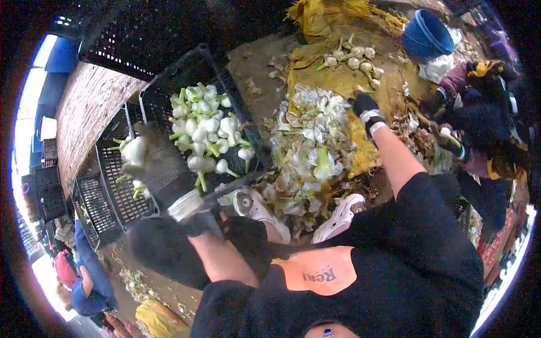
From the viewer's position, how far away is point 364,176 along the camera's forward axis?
0.64 m

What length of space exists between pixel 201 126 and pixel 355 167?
1.880 ft

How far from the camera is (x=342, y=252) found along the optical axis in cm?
24.1

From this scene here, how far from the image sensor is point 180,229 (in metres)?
0.25

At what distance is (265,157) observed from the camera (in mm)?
608

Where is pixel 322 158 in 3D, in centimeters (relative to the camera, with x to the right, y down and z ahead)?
(15.5, -2.4, 53.1)

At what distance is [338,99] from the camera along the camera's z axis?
0.58 m

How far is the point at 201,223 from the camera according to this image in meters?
0.26

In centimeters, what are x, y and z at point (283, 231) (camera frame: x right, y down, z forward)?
(3.9, 23.9, 59.4)

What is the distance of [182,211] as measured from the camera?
0.818 feet

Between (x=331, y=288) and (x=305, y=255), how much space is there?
86mm

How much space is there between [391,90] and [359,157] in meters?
0.35

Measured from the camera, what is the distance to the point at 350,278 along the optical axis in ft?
0.62

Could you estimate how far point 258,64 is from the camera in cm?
61.8

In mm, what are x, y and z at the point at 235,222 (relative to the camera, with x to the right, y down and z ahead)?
(-112, 171, 491)
